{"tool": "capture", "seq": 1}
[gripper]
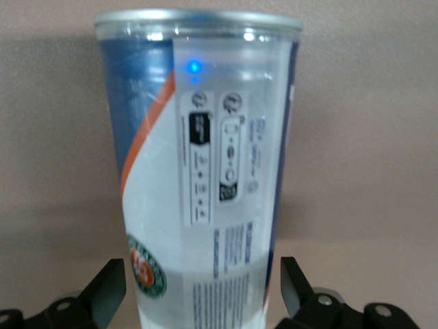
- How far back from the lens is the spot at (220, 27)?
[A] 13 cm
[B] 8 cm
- [B]
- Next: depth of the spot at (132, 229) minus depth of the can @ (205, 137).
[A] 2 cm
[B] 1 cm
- [A]
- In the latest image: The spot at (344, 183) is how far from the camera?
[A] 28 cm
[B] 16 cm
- [B]
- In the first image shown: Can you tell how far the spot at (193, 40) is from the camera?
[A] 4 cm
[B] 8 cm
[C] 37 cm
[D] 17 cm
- [B]
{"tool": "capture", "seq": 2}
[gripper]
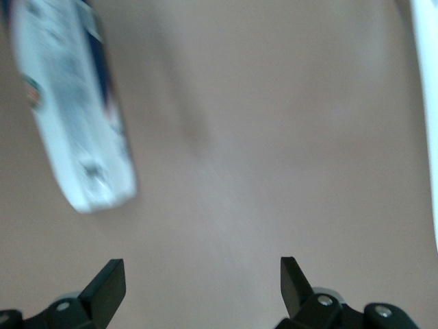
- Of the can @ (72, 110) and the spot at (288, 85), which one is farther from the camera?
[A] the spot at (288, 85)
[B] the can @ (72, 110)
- [A]
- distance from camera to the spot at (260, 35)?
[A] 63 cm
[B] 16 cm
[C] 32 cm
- [C]
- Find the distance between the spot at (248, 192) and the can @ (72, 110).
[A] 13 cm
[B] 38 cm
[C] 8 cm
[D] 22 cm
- [D]
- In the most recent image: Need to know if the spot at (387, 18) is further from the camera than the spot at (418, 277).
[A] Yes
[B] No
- [B]
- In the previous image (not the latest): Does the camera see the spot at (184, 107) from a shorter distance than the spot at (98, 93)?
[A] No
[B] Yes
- [B]
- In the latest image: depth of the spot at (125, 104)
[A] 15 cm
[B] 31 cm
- [B]
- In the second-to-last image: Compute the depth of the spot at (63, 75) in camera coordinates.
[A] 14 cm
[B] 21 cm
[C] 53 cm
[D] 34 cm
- [A]
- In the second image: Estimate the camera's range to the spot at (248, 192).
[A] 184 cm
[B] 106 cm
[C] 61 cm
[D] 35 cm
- [D]
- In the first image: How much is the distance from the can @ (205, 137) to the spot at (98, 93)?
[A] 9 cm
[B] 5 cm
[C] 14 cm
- [A]
